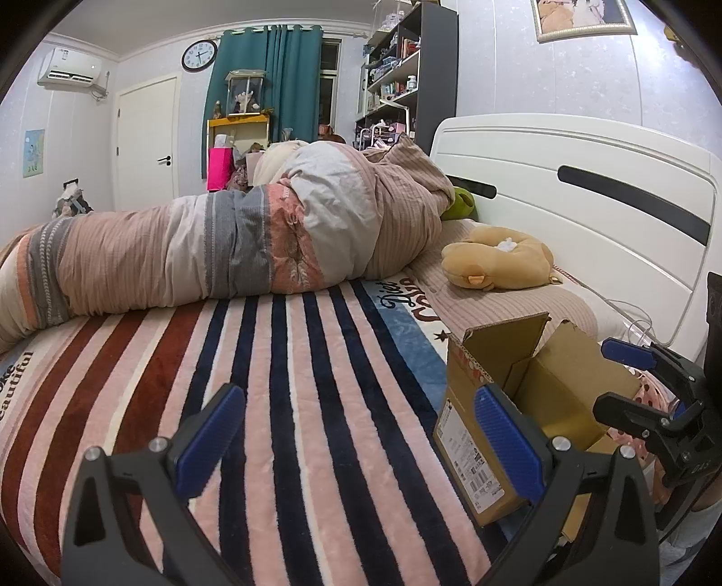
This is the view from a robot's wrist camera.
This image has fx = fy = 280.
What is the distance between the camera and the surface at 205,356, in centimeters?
Approximately 43.7 cm.
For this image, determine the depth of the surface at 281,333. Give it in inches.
Approximately 20.6 in.
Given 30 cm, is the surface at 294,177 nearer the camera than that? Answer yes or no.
no
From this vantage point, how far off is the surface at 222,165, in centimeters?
The depth is 206.1 cm.
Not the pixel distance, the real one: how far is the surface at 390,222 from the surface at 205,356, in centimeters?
The distance is about 49.1 cm.
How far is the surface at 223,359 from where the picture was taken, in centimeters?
Estimated at 43.9 cm.
